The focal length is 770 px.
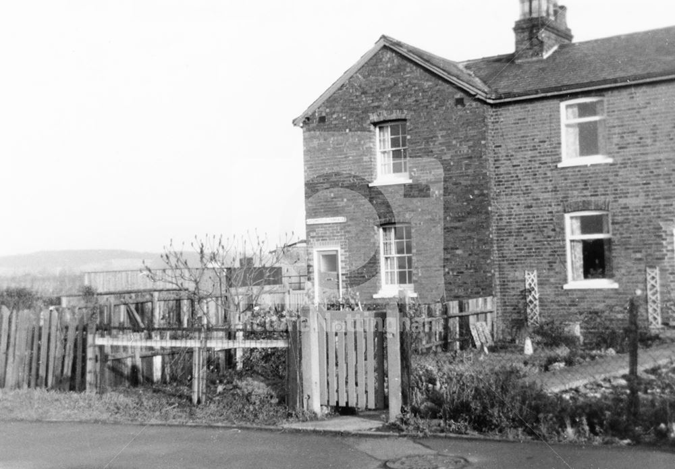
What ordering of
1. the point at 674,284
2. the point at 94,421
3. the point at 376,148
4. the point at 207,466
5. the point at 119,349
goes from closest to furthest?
the point at 207,466 → the point at 94,421 → the point at 119,349 → the point at 674,284 → the point at 376,148

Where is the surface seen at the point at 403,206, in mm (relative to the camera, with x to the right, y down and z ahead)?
(1779, -740, 20594)

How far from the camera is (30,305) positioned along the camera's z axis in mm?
21766

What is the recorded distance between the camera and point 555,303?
19.2 meters

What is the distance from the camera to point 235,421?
9672mm

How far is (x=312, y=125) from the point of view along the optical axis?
2212 cm

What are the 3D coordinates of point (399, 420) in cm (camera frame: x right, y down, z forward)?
(73, 217, 899)

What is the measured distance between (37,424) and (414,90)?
13689 mm

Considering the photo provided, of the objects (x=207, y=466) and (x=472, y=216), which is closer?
(x=207, y=466)

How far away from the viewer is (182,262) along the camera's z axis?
1362cm

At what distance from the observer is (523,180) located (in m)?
19.7

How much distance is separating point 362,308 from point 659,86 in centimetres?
888

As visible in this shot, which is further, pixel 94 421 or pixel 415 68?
pixel 415 68

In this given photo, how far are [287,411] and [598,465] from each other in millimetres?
4059

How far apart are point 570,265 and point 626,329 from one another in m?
2.64

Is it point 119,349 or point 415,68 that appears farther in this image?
point 415,68

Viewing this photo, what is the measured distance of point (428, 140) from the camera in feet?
66.9

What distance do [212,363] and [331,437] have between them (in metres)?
5.15

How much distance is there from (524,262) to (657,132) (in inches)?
174

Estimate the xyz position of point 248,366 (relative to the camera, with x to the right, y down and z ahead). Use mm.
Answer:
(-1426, 2125, 12367)

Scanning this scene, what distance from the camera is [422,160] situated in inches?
807

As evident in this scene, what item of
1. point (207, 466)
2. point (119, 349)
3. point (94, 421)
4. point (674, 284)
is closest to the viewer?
point (207, 466)

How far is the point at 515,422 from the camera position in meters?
8.32
